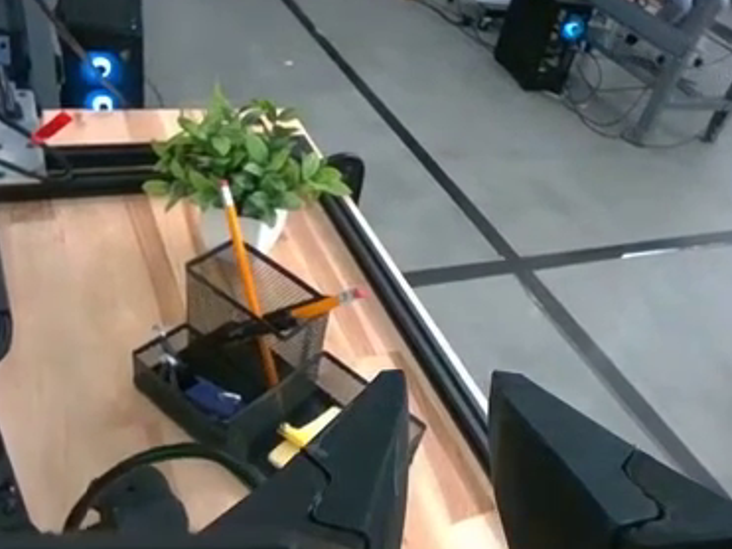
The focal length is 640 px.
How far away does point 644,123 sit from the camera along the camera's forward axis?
312.1cm

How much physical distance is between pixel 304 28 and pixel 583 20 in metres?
1.471

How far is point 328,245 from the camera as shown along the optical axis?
2.302 ft

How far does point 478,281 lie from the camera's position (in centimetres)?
208.4

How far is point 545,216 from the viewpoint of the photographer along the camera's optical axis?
248.3 cm

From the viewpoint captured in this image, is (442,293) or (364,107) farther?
(364,107)

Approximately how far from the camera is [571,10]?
3222 millimetres

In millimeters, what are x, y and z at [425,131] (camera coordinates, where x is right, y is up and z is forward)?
(267, 632, 2864)

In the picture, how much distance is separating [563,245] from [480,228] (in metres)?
0.316

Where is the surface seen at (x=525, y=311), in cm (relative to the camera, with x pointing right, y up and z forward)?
(50.8, -11.6, 201.5)

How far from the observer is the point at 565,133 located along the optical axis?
311.3 cm

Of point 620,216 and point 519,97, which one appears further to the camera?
point 519,97

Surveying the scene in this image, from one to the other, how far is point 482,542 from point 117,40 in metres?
1.853

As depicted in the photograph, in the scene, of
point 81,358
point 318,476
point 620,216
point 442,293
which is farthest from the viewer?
point 620,216

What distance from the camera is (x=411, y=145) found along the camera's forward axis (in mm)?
2740

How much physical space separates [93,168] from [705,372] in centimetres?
186.2

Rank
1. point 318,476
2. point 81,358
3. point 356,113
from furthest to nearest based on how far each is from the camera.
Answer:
point 356,113 > point 81,358 > point 318,476

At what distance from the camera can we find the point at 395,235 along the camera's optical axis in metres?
2.206

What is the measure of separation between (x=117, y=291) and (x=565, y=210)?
221.6 cm

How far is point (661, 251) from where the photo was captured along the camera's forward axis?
241.9cm

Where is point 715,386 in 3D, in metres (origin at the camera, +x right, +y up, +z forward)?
(1.062, -0.338, 1.883)

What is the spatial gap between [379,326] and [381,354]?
3.6 centimetres

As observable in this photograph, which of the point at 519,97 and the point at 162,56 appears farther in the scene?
the point at 519,97
